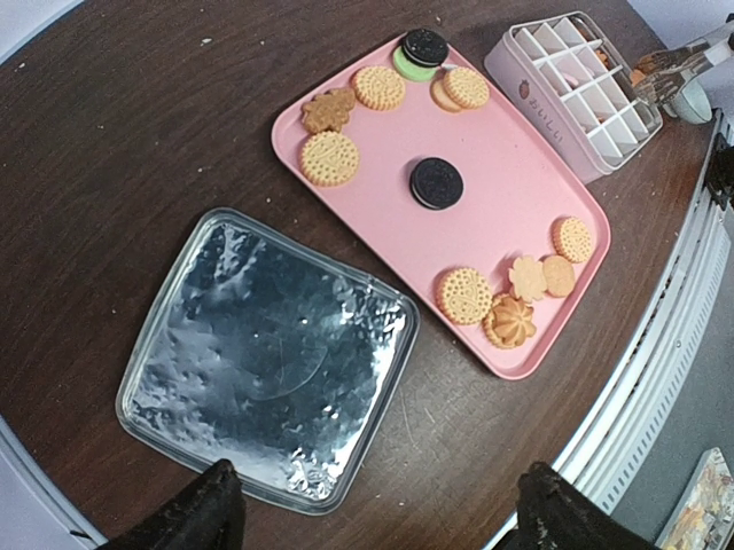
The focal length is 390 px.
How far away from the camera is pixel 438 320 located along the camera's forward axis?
1.023ft

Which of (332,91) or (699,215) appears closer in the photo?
(332,91)

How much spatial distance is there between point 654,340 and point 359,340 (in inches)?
14.13

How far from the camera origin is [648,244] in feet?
1.310

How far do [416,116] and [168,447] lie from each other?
0.347 metres

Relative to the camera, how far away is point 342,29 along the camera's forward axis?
0.329 meters

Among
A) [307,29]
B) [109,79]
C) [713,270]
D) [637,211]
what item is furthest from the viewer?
[713,270]

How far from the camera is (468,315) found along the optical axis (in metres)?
0.305

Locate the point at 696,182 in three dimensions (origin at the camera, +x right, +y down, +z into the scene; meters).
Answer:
(0.515, -0.168, 0.461)

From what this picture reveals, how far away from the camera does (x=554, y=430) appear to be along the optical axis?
1.079ft

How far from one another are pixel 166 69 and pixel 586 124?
0.420 meters

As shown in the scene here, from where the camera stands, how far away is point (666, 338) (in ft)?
1.271

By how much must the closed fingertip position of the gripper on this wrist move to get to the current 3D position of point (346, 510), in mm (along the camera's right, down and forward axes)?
(-25, 125, 179)

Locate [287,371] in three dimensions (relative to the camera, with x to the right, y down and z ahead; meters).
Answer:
(-0.066, 0.062, 0.274)

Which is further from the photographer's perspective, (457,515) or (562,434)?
(562,434)

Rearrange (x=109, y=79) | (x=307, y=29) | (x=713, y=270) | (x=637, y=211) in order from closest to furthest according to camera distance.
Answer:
(x=109, y=79) → (x=307, y=29) → (x=637, y=211) → (x=713, y=270)

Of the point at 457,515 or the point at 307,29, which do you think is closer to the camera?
the point at 457,515

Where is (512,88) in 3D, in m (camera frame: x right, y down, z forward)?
(0.142, -0.209, 0.355)

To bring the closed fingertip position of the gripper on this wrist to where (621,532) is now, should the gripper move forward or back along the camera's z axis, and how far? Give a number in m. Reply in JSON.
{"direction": "back", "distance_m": 0.038}

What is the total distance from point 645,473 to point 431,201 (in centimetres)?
41.1

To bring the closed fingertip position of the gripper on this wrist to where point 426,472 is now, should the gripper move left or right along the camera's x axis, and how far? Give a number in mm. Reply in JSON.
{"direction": "right", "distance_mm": 39}

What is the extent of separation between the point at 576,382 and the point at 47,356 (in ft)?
1.558

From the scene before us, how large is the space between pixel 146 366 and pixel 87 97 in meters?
0.251

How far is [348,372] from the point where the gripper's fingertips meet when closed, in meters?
0.194

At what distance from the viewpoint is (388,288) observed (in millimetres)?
300

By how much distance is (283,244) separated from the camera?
285mm

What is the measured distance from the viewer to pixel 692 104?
401 millimetres
